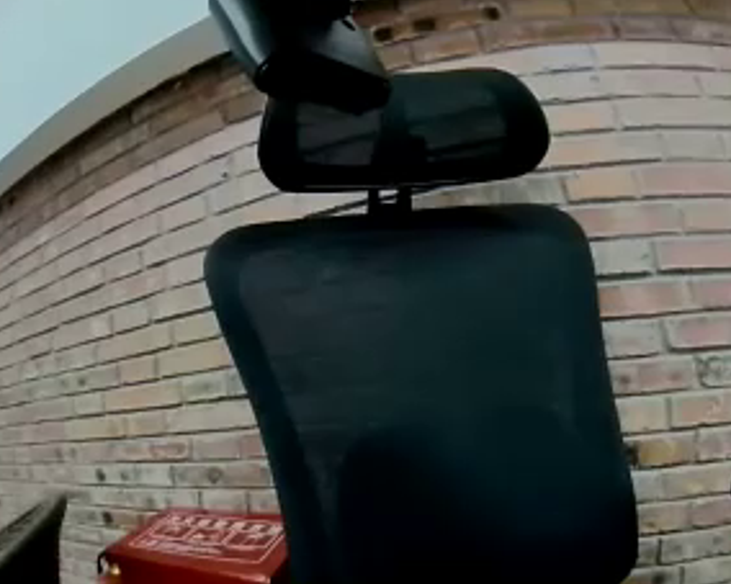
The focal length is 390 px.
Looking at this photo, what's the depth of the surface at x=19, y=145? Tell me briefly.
The surface at x=19, y=145 is at a depth of 70.5 cm.
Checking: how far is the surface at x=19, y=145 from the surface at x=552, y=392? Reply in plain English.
Straight-line distance, the surface at x=19, y=145 to the surface at x=552, y=392: 114.0 cm.
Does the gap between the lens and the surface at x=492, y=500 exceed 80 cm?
no
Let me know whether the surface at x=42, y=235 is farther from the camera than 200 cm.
no
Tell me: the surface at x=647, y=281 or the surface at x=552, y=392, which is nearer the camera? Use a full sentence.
Measured from the camera, the closer of the surface at x=647, y=281 and the surface at x=552, y=392 is the surface at x=552, y=392.
